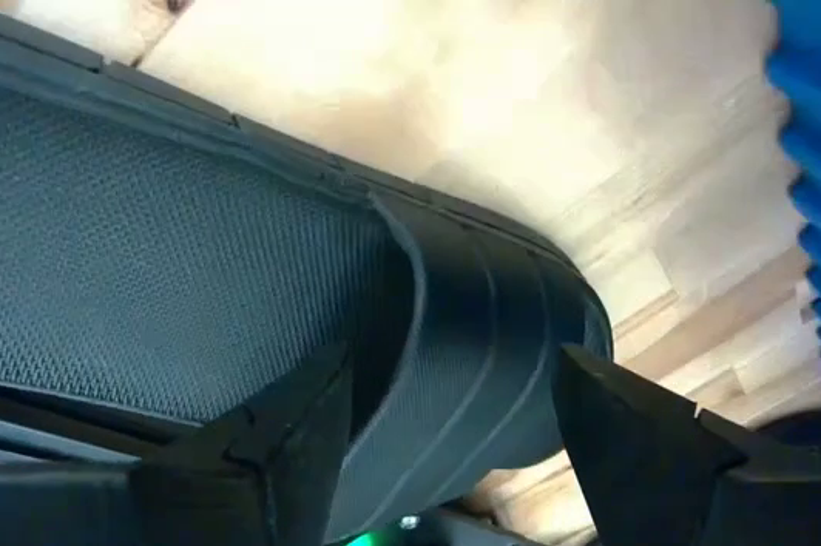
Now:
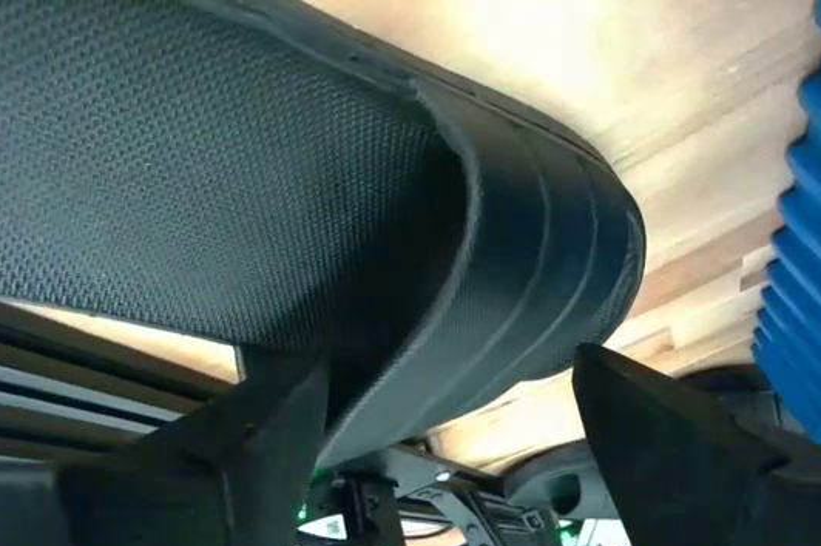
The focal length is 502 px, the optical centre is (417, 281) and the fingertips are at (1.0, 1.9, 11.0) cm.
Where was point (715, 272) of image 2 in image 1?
[767, 305]
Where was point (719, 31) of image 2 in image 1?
[690, 88]
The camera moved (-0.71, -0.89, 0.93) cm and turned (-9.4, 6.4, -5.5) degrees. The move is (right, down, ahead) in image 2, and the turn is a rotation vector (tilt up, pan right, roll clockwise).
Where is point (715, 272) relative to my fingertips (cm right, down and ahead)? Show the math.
Match in image 1: (767, 305)
Lens distortion: small
Corrected for the turn = (767, 305) rotated by (9.4, -6.4, 5.5) degrees = (690, 252)
Disparity in x = 690 - 715 = -25 px
Pixels from centre = 690 - 417 = 273 px
Depth = (focal length · move right - pixels from centre · move ahead) / disparity = (502 · (-0.71) - 273 · 0.93) / (-25) = (-356.42 - 253.89) / (-25) = -610.31 / (-25) = 24.4 cm
Right of the camera ≈ 14.7 cm
Down from the camera ≈ -0.5 cm
From the fingertips = (right, down, depth) - fingertips = (14.7, -0.5, 24.4) - (1.0, 1.9, 11.0) = (13.7, -2.4, 13.4) cm
Between the fingers? no
